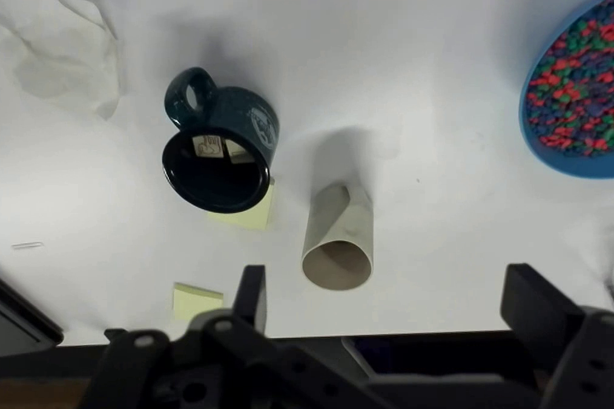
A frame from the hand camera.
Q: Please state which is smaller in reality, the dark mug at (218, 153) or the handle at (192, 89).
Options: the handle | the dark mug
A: the handle
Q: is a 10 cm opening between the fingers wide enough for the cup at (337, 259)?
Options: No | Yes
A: Yes
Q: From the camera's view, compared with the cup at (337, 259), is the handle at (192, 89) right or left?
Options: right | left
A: left
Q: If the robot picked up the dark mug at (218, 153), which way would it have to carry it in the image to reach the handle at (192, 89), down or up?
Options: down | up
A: up
